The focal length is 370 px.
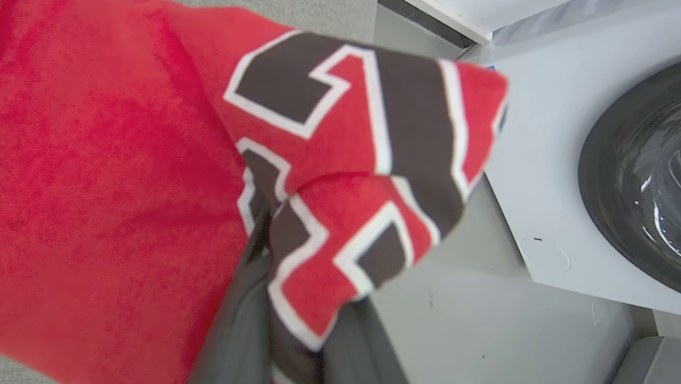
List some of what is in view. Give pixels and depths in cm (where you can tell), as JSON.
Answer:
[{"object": "garment", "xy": [53, 169]}, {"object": "white washing machine", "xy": [561, 146], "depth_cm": 73.5}]

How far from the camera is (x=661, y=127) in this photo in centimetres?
58.2

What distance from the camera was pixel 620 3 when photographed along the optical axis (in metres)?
0.63

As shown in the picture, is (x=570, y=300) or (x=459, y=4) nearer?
(x=459, y=4)

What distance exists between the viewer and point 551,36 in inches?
27.57

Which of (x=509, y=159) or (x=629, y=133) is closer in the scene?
(x=629, y=133)

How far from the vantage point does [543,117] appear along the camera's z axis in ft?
2.44

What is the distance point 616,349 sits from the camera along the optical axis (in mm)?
1173

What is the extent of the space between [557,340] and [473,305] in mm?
342

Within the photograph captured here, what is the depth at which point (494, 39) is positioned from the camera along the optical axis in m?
0.82

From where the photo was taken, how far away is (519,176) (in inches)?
31.96

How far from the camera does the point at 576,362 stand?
41.97 inches

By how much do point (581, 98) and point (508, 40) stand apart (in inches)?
7.61

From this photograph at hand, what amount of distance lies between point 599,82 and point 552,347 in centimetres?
69.5

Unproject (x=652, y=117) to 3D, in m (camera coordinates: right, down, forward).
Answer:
(0.459, -0.111, 0.586)

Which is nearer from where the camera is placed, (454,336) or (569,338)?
(454,336)

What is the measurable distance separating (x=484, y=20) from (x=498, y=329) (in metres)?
0.69

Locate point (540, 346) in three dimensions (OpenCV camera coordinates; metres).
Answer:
(0.501, 0.393, 0.989)
